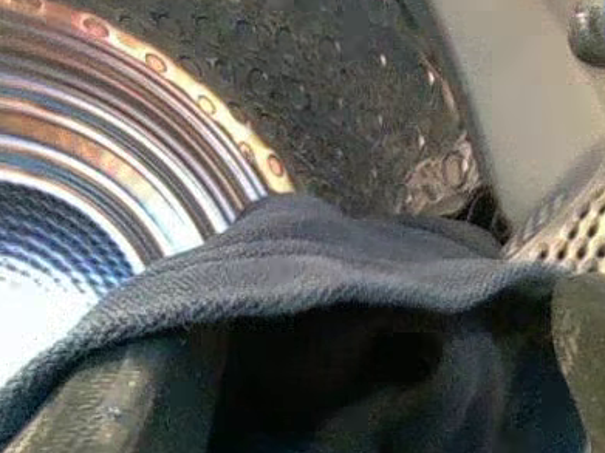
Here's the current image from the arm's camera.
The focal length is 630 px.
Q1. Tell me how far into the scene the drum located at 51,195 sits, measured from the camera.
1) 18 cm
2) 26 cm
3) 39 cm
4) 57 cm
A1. 4

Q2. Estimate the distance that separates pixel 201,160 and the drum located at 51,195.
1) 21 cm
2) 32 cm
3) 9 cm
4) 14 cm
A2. 4

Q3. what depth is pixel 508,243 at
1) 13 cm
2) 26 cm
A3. 2

